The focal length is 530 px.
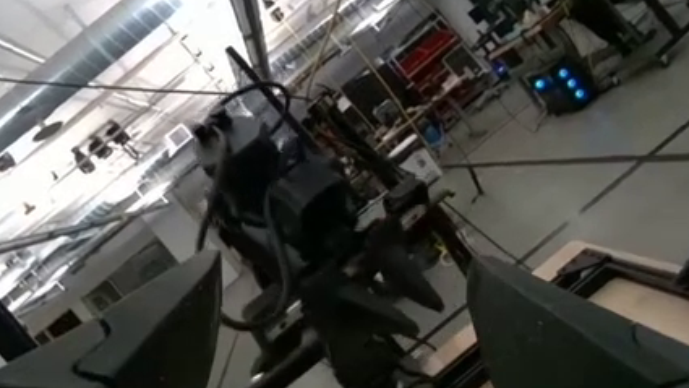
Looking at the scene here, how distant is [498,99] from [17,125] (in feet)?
15.226

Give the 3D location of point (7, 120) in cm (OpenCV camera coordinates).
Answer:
(-226.9, -49.1, 334.6)

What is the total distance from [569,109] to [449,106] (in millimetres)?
1129

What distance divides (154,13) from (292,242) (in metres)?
3.514

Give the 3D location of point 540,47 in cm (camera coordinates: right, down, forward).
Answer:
(189.5, -142.4, 528.4)

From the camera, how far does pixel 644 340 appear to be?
7.3cm

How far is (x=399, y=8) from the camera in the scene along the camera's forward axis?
209.25 inches

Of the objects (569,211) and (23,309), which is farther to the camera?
(23,309)

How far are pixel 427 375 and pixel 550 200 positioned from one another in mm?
3158

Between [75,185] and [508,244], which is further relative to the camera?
[75,185]

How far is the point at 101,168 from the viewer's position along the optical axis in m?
4.908

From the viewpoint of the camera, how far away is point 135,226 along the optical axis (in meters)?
5.054

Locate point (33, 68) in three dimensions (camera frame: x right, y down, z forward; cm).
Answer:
(-230.8, -92.6, 369.7)

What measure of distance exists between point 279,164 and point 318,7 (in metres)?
5.075

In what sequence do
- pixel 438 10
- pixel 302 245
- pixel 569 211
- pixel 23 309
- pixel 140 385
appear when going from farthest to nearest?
pixel 438 10, pixel 23 309, pixel 569 211, pixel 302 245, pixel 140 385

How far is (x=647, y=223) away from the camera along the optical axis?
106.39 inches

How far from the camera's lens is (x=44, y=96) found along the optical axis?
3406 mm

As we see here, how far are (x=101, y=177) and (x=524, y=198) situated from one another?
12.381 feet

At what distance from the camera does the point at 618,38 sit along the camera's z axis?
4838 millimetres

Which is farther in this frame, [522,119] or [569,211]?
[522,119]

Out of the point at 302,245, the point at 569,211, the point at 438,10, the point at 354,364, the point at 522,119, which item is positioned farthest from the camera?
the point at 522,119

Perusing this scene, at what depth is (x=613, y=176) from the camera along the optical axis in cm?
338.2

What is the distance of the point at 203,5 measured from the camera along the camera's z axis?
359.3cm
